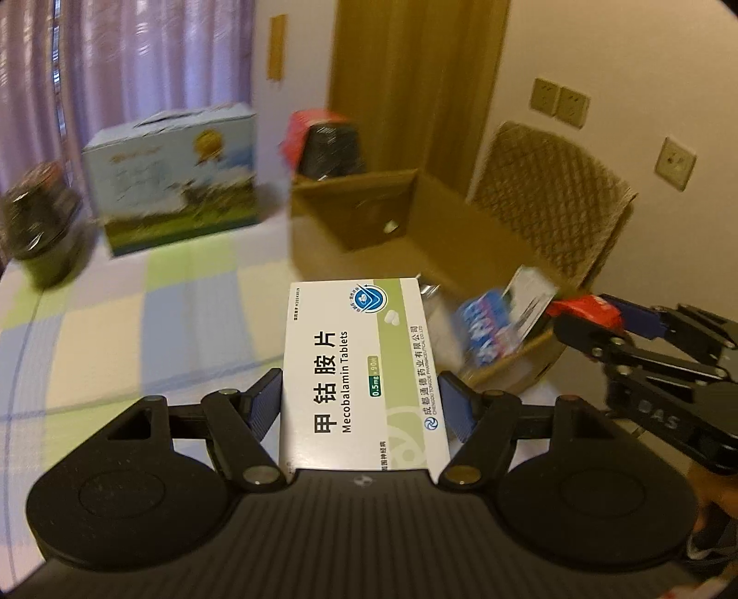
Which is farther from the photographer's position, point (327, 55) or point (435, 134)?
point (435, 134)

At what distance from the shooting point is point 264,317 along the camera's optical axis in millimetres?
423

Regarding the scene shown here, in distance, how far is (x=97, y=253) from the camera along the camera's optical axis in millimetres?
473

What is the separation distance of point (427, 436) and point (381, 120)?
0.76 m

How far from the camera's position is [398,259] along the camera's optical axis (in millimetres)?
546

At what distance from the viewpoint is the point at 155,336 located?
0.37m

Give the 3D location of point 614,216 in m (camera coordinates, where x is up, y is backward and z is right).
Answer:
(0.165, -0.574, 0.529)

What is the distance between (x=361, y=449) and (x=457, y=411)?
0.04 metres

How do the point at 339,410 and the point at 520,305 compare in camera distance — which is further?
the point at 520,305

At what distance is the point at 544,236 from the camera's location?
0.75 metres

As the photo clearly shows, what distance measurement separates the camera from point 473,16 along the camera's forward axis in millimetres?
628

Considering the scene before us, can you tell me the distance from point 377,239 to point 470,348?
268 mm

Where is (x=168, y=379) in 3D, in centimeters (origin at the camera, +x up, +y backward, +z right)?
(-9.6, -33.4, -21.9)

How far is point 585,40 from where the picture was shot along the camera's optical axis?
51.2 centimetres

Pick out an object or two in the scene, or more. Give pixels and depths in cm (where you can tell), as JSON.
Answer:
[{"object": "red packet", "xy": [584, 309], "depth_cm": 16.9}, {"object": "checked tablecloth", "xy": [139, 323], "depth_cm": 38.4}, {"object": "blue packet", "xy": [485, 327], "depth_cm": 34.8}, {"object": "dark wrapped container", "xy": [42, 221]}, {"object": "white carton", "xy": [531, 295], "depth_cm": 34.5}, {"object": "open cardboard box", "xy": [365, 221], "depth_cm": 51.7}]

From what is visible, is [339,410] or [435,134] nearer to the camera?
[339,410]

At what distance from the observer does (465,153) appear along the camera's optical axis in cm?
93.0

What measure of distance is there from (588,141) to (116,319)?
98.3 centimetres
